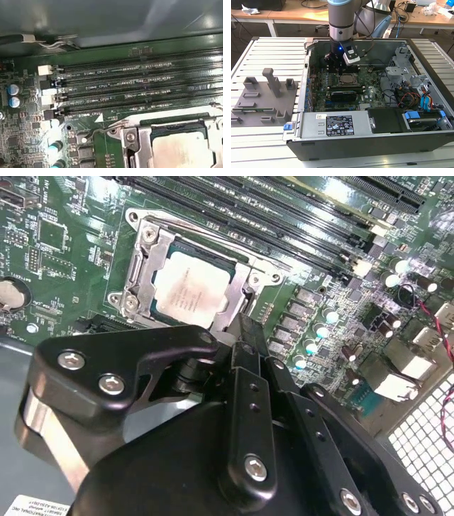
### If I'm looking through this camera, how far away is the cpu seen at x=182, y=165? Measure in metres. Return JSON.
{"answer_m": 0.192}

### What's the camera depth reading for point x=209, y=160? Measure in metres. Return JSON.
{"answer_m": 0.193}

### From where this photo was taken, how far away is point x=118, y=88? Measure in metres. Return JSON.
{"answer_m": 0.200}

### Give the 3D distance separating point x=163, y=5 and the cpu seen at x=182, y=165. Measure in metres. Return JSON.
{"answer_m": 0.124}

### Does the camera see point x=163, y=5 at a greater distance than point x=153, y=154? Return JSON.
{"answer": false}

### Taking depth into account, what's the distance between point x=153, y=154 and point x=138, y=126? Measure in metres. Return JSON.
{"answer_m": 0.023}

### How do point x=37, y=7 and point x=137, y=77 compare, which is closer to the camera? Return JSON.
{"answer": "point x=37, y=7"}

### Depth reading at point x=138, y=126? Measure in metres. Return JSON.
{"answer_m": 0.196}

